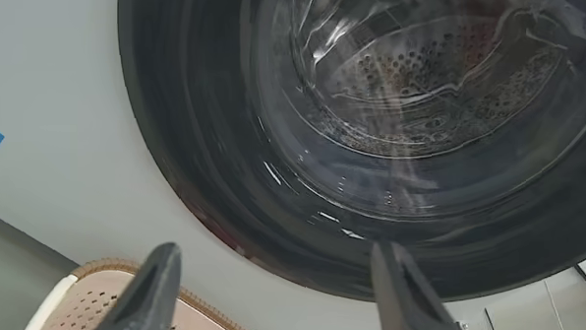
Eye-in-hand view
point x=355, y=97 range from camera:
19.6 in.
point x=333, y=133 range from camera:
19.9 in.
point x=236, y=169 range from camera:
18.3 in.
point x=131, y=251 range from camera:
21.9 in.
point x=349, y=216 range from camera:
20.0 in.
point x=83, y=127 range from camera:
18.4 in.
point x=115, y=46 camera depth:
16.7 in.
